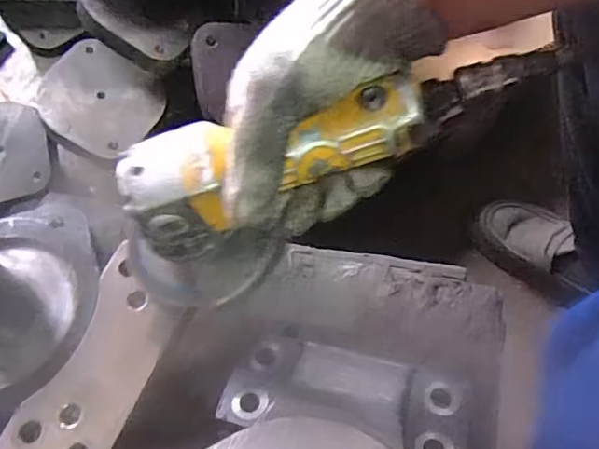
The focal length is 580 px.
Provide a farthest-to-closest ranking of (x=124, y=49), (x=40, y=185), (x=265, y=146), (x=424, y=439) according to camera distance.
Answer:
(x=40, y=185)
(x=124, y=49)
(x=424, y=439)
(x=265, y=146)

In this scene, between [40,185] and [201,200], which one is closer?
[201,200]

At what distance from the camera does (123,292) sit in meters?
0.367

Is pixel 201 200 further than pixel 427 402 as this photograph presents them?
No

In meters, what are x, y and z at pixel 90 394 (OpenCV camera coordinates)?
(-0.124, 0.101, 0.342)

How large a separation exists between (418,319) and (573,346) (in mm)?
202

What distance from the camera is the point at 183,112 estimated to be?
2.146 feet

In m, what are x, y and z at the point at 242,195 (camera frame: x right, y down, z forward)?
(-0.028, -0.014, 0.281)

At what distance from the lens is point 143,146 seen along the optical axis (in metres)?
0.310

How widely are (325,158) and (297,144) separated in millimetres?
17

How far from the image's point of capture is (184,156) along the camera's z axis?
301 mm

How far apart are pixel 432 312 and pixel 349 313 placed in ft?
0.186

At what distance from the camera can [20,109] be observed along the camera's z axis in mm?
761

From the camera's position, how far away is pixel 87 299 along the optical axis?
39.7 centimetres

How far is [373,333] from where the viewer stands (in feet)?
1.272

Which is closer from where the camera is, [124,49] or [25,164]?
[124,49]

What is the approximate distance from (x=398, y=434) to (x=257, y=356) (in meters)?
0.105

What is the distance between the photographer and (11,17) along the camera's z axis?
68.4 centimetres

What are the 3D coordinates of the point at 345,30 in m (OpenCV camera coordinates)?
(0.022, -0.093, 0.277)

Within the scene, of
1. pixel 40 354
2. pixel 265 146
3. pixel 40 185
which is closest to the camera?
pixel 265 146

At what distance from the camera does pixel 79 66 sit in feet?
2.149

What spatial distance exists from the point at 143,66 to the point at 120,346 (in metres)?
0.381

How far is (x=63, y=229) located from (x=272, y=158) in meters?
0.214
